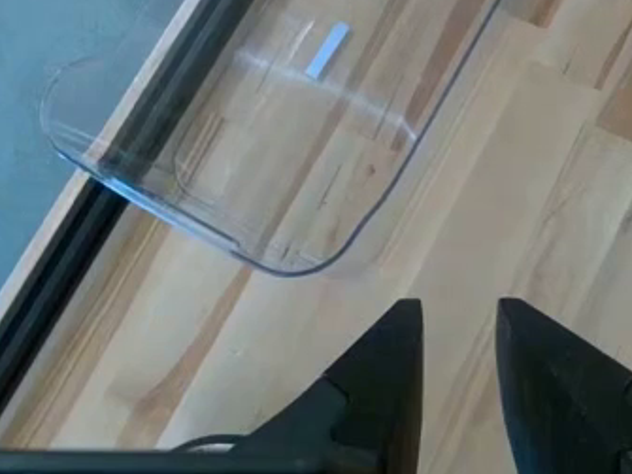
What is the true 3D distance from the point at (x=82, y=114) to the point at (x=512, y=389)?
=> about 0.391 m
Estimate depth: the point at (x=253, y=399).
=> about 0.365 m
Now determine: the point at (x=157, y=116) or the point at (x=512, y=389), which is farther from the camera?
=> the point at (x=157, y=116)
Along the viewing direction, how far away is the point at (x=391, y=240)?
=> about 0.361 m
